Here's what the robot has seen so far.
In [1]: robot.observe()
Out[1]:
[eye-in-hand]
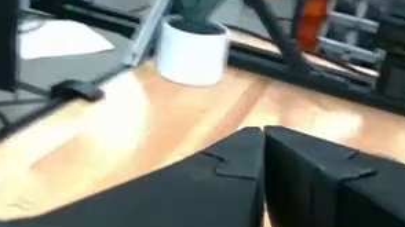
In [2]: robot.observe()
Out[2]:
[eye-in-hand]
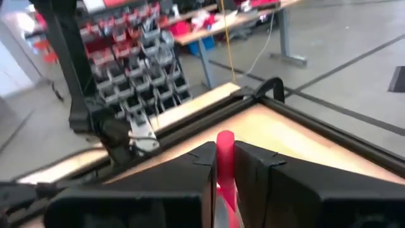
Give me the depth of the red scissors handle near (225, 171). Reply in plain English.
9.7 centimetres from the camera.
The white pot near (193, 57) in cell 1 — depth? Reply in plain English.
Looks like 59.8 centimetres.
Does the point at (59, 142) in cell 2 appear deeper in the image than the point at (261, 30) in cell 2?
nope
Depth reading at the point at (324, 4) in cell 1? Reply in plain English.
Looks like 227.7 centimetres.
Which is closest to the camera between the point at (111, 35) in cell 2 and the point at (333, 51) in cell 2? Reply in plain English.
The point at (111, 35) in cell 2.
